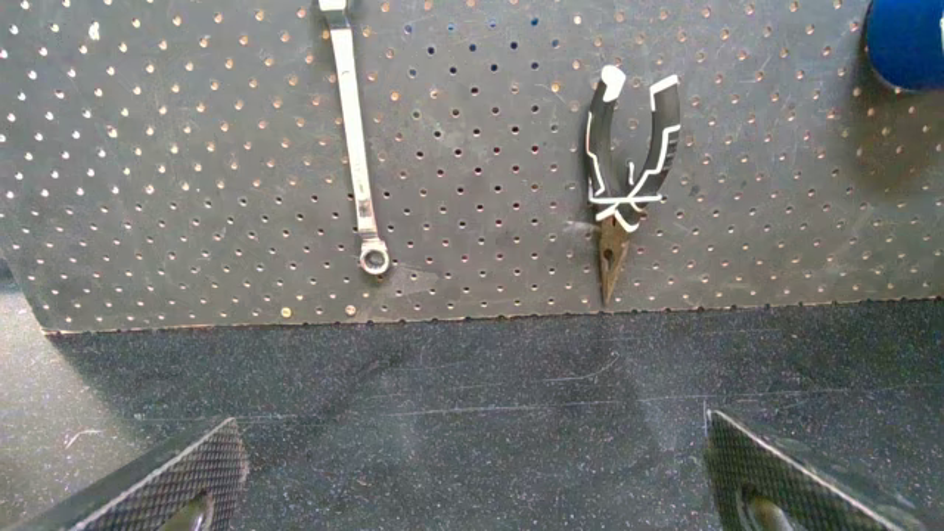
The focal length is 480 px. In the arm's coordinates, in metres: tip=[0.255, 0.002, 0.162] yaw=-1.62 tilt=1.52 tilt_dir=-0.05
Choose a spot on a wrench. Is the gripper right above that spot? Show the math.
Wrench: pixel (356, 134)
Going straight down, the gripper lands: below the image
Error right in the image ≈ -0.083 m
Error up in the image ≈ 0.239 m
Image right, in the arm's axes = (cos(yaw), sin(yaw)) = (cos(-1.62), sin(-1.62)) = (-0.049, -0.999)
Image up, in the arm's axes = (-sin(yaw), cos(yaw)) = (0.999, -0.049)
Move = error right * image right + error up * image up = -0.083 * (-0.049, -0.999) + 0.239 * (0.999, -0.049) = (0.243, 0.071) m
Target = tip + move = (0.255, 0.002) + (0.243, 0.071) = (0.498, 0.073) m
Length of the move = sqrt(0.243^2 + 0.071^2) = 0.253 m
Lined up (within 0.02 m)? 0.253 >= 0.02, so no
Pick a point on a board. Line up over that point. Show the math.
Board: pixel (480, 221)
Going straight down, the gripper lands: below the image
Error right in the image ≈ -0.005 m
Error up in the image ≈ 0.249 m
Image right, in the arm's axes = (cos(yaw), sin(yaw)) = (cos(-1.62), sin(-1.62)) = (-0.049, -0.999)
Image up, in the arm's axes = (-sin(yaw), cos(yaw)) = (0.999, -0.049)
Move = error right * image right + error up * image up = -0.005 * (-0.049, -0.999) + 0.249 * (0.999, -0.049) = (0.249, -0.007) m
Target = tip + move = (0.255, 0.002) + (0.249, -0.007) = (0.504, -0.005) m
Length of the move = sqrt(0.249^2 + (-0.007)^2) = 0.249 m
Already lined up (within 0.02 m)? 0.249 >= 0.02, so no
